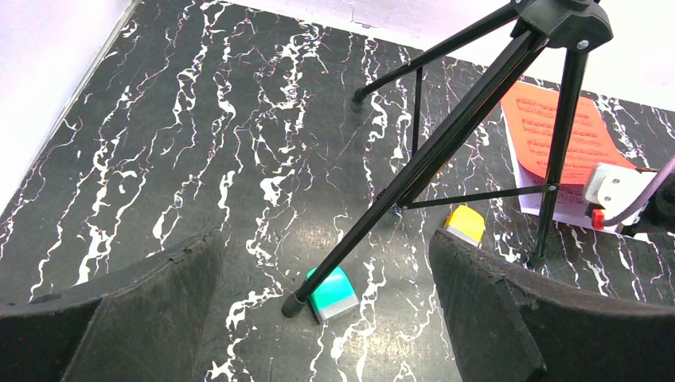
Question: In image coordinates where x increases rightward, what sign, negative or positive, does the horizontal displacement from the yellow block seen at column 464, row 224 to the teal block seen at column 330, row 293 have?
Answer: negative

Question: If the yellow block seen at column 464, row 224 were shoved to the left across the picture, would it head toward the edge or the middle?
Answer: the middle

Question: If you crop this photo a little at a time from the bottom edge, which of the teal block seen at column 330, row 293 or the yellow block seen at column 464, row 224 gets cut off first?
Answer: the teal block

